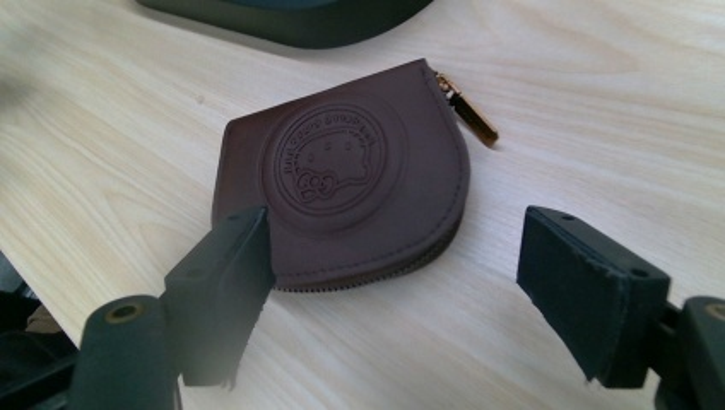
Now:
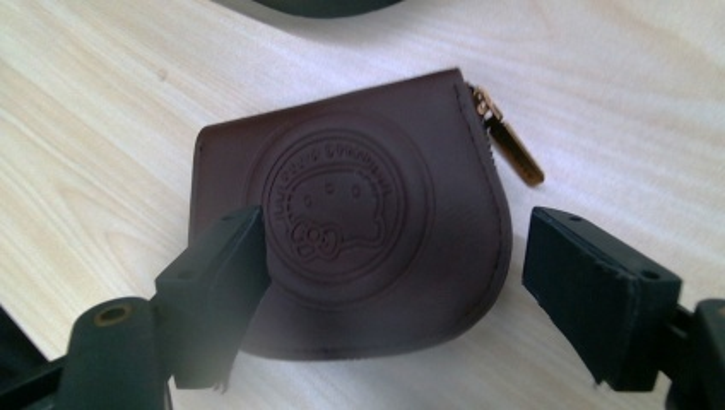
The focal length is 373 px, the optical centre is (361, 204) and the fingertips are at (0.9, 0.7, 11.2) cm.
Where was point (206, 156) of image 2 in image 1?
[232, 137]
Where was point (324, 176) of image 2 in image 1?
[323, 138]
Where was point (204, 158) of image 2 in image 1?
[230, 138]
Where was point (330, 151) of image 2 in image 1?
[329, 119]
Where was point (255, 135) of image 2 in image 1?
[271, 117]
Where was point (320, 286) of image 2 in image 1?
[320, 217]
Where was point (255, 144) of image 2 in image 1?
[271, 123]
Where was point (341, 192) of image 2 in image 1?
[336, 147]
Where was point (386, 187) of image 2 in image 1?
[371, 140]
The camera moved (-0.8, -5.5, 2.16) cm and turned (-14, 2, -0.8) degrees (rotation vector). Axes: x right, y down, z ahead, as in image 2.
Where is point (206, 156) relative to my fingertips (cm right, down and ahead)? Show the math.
Same point in image 1: (232, 137)
Lens distortion: small
Without the rotation = (232, 137) rotated by (14, -2, 0.8) degrees = (208, 33)
Disparity in y = 33 - 156 = -123 px
Pixels from centre = 33 - 204 = -171 px
Depth = (focal length * move down - pixels from centre * move ahead) / disparity = (373 * (-5.5) - (-171) * 2.16) / (-123) = (-2051.5 - (-369.36)) / (-123) = -1682.14 / (-123) = 13.7 cm
Right of the camera = (x - centre x) * depth / focal length = (206 - 361) * 13.7 / 373 = -5.7 cm
Down from the camera = (y - centre y) * depth / focal length = (156 - 204) * 13.7 / 373 = -1.8 cm
From the fingertips = (right, down, depth) - fingertips = (-5.7, -1.8, 13.7) - (0.9, 0.7, 11.2) = (-6.6, -2.5, 2.5) cm
Between the fingers? no
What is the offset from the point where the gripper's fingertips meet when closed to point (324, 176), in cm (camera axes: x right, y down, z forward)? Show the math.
Same point in image 1: (323, 138)
Lens distortion: small
Without the rotation = (323, 138) rotated by (14, -2, 0.8) degrees = (308, 36)
Disparity in y = 36 - 176 = -140 px
Pixels from centre = 36 - 204 = -168 px
Depth = (focal length * move down - pixels from centre * move ahead) / disparity = (373 * (-5.5) - (-168) * 2.16) / (-140) = (-2051.5 - (-362.88)) / (-140) = -1688.62 / (-140) = 12.1 cm
Right of the camera = (x - centre x) * depth / focal length = (324 - 361) * 12.1 / 373 = -1.2 cm
Down from the camera = (y - centre y) * depth / focal length = (176 - 204) * 12.1 / 373 = -0.9 cm
From the fingertips = (right, down, depth) - fingertips = (-1.2, -0.9, 12.1) - (0.9, 0.7, 11.2) = (-2.1, -1.6, 0.9) cm
Between the fingers? maybe
